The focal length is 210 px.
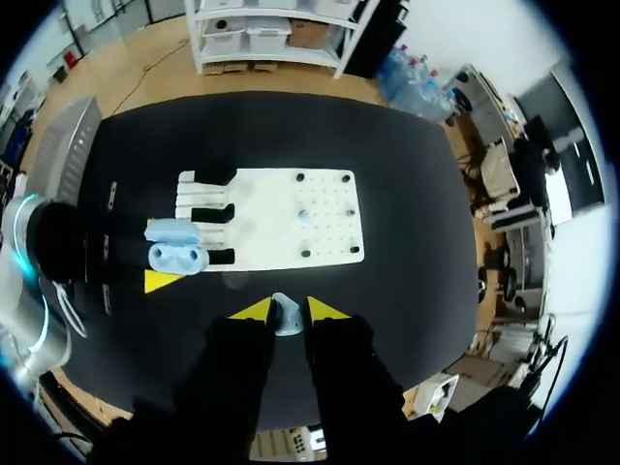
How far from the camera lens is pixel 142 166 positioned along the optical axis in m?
0.281

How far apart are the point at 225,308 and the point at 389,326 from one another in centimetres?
28.3

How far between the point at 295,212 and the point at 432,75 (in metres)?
1.786

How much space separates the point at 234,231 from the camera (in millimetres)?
289

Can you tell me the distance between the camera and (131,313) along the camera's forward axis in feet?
0.768

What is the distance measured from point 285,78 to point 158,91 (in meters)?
1.034

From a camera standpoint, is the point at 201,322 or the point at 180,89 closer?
the point at 201,322

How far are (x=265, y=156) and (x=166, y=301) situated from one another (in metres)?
0.287

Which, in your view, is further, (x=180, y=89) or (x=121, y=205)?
(x=180, y=89)

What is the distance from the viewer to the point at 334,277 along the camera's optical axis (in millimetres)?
311

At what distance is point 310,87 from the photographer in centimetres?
130.1

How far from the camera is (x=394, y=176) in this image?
1.207ft

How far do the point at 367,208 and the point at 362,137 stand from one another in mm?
152

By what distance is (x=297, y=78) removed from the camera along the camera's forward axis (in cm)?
130.0

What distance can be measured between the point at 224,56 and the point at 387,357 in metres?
1.822

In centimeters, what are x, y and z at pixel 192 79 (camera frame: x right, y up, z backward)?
(-83.1, 115.4, -114.9)

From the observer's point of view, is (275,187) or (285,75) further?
(285,75)

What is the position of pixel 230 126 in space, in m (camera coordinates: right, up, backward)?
(-0.122, 0.180, -0.325)

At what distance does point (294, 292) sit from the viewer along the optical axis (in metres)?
0.296

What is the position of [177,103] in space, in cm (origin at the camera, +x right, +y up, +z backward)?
(-24.9, 25.5, -31.5)

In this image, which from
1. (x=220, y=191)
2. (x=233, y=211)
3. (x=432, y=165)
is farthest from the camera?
(x=432, y=165)

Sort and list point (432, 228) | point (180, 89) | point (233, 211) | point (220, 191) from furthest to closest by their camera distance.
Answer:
point (180, 89) > point (432, 228) > point (220, 191) > point (233, 211)

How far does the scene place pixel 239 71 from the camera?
1.230 meters
